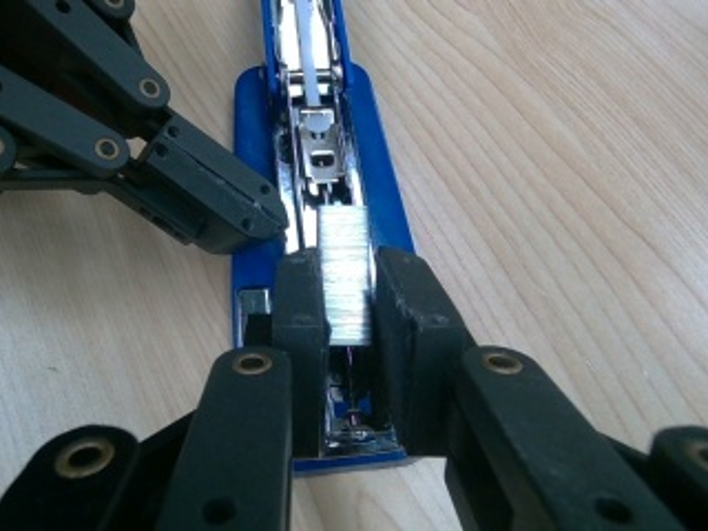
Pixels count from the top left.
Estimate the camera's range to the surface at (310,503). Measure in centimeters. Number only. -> 13.0
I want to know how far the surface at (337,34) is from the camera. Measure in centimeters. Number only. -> 14.9
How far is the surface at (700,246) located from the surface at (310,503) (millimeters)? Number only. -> 155
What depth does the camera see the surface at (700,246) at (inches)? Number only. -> 6.9
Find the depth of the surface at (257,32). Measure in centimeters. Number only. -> 18.7
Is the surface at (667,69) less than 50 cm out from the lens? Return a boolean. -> true
